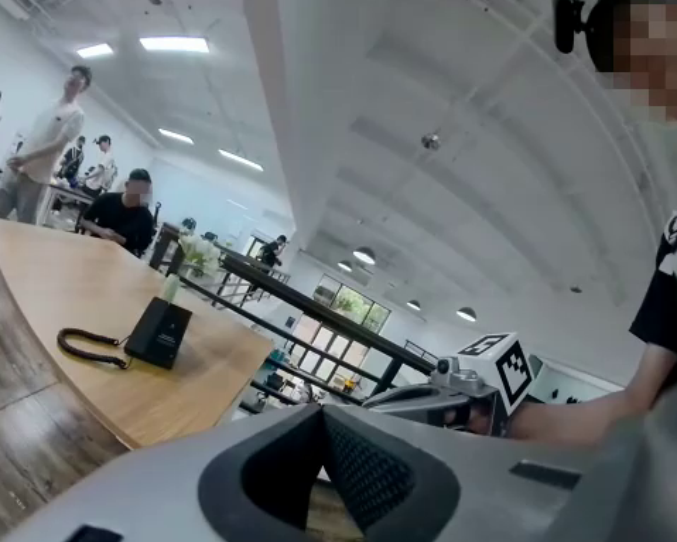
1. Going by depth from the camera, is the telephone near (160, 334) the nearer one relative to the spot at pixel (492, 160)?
Yes
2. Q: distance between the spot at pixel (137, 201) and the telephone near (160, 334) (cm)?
160.3
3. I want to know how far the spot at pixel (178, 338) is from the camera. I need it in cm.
42.9
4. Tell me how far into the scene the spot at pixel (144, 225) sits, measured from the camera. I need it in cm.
140.4
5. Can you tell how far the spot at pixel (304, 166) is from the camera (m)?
2.772
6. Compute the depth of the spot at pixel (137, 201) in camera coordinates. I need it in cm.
126.5
